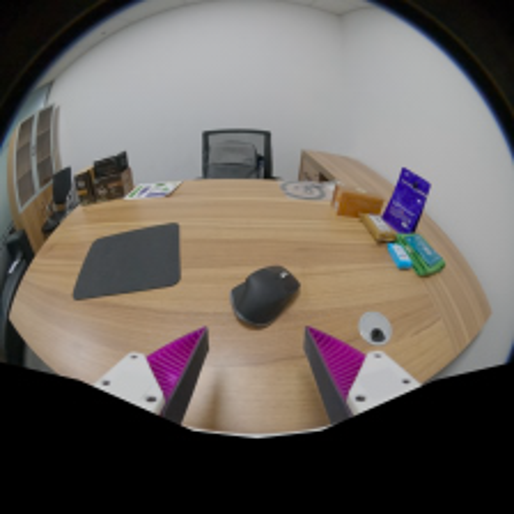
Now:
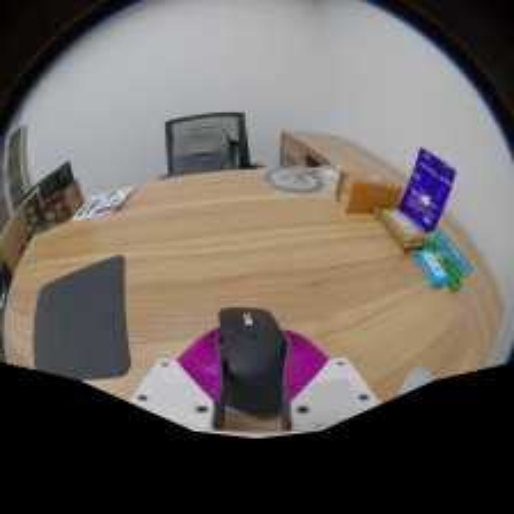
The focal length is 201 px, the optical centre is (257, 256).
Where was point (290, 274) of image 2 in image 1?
[288, 242]
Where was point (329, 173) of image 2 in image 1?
[331, 187]
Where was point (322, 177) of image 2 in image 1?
[325, 190]
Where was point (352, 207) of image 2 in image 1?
[341, 211]
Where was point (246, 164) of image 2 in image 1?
[269, 175]
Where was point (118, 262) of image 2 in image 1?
[173, 226]
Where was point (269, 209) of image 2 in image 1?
[281, 207]
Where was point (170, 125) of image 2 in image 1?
[207, 135]
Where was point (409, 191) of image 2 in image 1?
[392, 202]
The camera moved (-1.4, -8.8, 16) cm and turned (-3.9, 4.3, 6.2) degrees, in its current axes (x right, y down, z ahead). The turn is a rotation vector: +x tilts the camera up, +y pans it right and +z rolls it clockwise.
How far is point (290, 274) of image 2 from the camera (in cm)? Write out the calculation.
Match in image 1: (288, 242)
Lens distortion: small
Without the rotation = (288, 242) rotated by (3.9, -4.3, -6.2) degrees = (270, 226)
Shift in y = 226 - 274 = -48 px
Pixels from centre = 226 - 256 = -30 px
Depth = (focal length * move down - pixels from centre * move ahead) / shift = (201 * (-8.8) - (-30) * 16) / (-48) = (-1768.8 - (-480)) / (-48) = -1288.8 / (-48) = 26.8 cm
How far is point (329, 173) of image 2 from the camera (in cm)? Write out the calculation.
Match in image 1: (331, 187)
Lens distortion: too large to triangulate
Depth by eye ~ 54.3 cm
